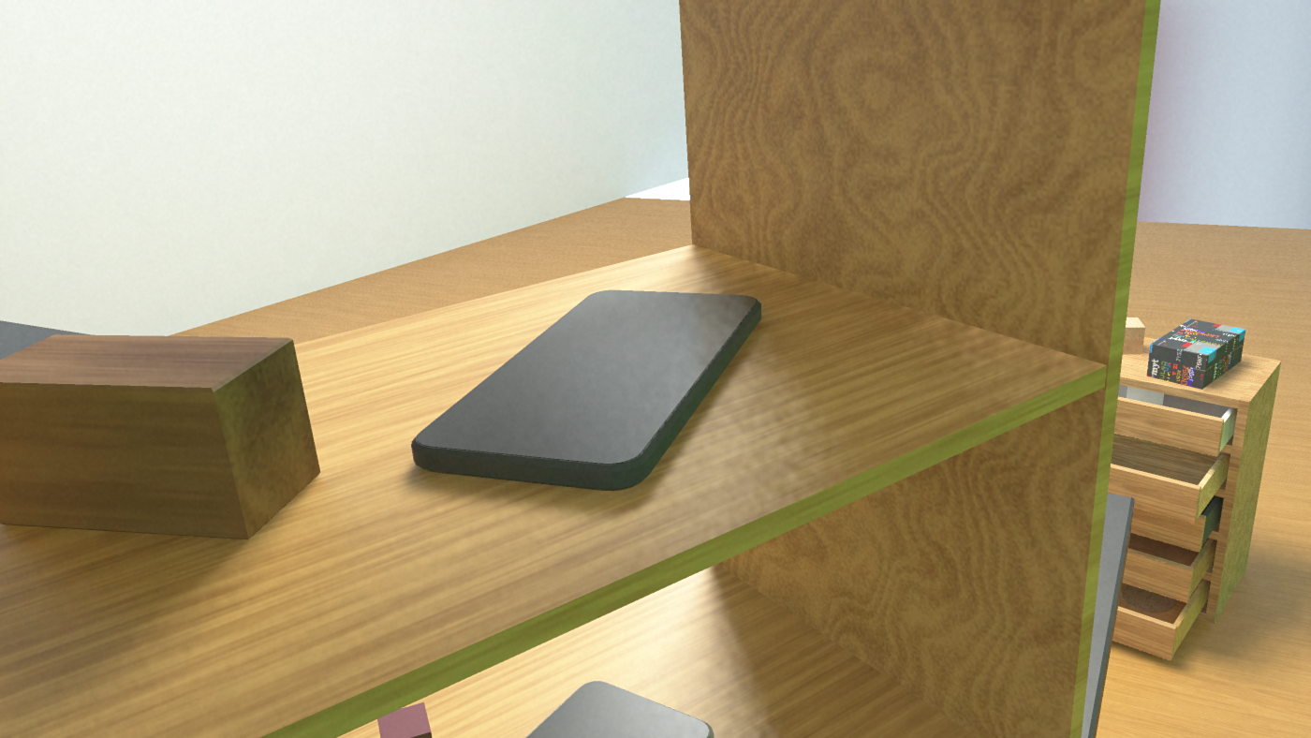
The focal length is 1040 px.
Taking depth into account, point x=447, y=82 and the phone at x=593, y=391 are 4373 millimetres apart.
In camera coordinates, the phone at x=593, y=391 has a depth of 329 millimetres.
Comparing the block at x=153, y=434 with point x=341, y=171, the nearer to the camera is the block at x=153, y=434.
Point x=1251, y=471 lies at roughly 1805 millimetres from the camera.
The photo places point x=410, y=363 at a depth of 387 millimetres.
